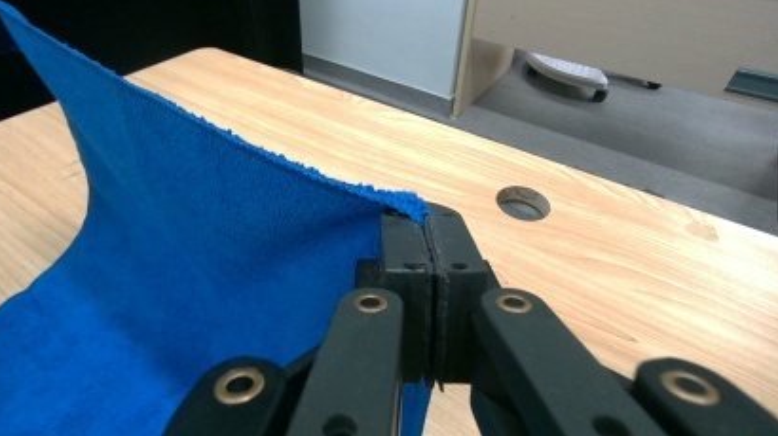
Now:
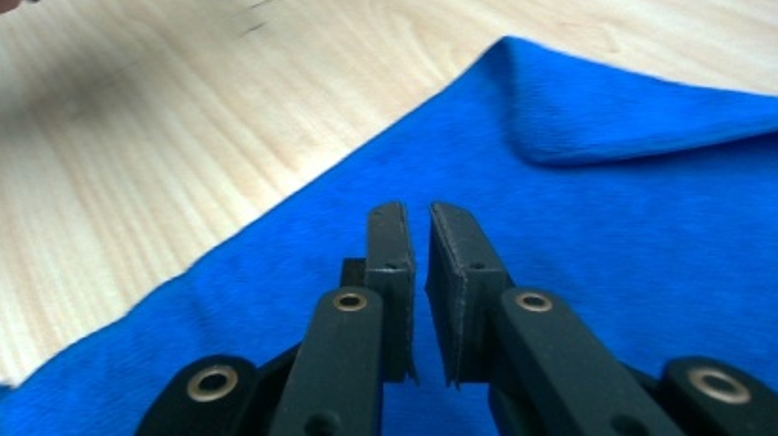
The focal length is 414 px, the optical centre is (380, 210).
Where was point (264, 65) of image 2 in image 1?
[78, 194]
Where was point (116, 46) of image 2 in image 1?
out of view
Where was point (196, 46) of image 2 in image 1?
[33, 188]
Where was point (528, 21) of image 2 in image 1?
hidden
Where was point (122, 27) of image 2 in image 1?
out of view
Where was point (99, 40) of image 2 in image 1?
out of view
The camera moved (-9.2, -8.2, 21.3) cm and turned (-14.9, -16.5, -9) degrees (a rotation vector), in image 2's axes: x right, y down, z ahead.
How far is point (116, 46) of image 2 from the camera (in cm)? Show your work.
In image 1: out of view, so can't triangulate
Depth by eye ~ 23.4 cm
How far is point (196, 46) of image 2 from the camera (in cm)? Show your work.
In image 1: (33, 188)
Lens distortion: small
Without the rotation = (33, 188) rotated by (14.9, 16.5, 9) degrees = (201, 49)
Shift in x = 201 - 196 = 5 px, too small to triangulate
Depth by eye ~ 22.6 cm
